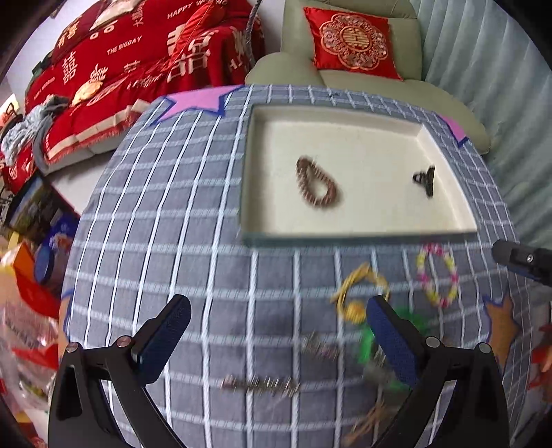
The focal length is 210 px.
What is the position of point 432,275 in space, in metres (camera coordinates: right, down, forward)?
(0.169, 0.044, 0.187)

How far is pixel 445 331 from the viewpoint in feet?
0.520

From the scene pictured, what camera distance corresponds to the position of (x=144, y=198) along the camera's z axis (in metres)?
0.228

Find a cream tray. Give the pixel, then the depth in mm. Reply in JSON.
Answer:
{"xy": [359, 115], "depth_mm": 271}

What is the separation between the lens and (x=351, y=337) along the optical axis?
164 mm

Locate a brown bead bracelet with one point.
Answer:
(317,183)

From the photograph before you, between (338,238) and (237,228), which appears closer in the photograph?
(338,238)

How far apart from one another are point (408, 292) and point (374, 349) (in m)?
0.068

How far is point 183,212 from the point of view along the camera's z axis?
0.718 ft

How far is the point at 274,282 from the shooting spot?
0.613 ft

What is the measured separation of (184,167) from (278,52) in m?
0.711

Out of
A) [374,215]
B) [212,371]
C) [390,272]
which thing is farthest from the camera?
[374,215]

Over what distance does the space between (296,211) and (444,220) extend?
19.9cm

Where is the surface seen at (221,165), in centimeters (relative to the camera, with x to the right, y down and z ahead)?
(-7.1, -8.8, 24.9)

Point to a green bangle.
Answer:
(367, 341)

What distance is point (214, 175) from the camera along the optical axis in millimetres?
242

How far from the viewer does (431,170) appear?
21.3cm

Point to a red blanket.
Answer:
[138, 59]

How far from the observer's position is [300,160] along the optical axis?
0.236m

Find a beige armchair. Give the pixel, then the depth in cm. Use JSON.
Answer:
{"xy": [345, 79], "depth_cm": 60.7}

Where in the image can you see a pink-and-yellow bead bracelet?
(422,272)

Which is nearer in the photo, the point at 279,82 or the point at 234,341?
the point at 234,341

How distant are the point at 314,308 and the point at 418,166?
0.256 metres
